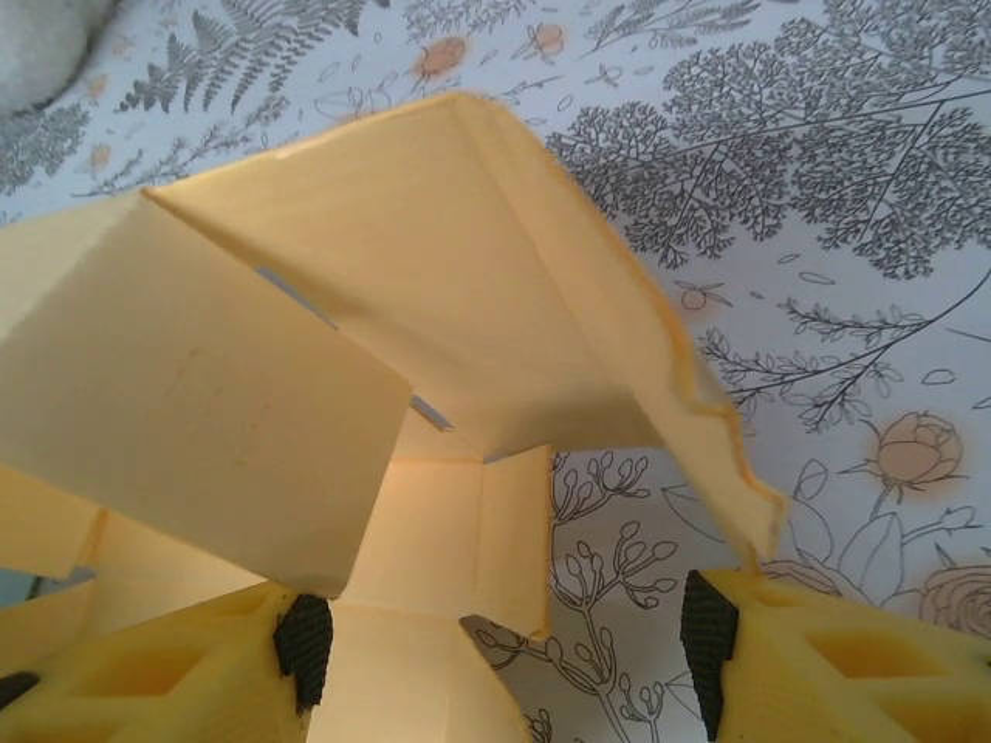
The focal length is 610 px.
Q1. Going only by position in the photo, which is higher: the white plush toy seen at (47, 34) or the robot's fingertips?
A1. the white plush toy seen at (47, 34)

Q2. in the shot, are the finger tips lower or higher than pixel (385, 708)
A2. higher

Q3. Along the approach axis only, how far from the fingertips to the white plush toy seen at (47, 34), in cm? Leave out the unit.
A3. 28.2

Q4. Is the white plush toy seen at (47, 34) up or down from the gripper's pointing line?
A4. up

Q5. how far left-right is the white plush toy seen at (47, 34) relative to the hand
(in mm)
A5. 230 to the left

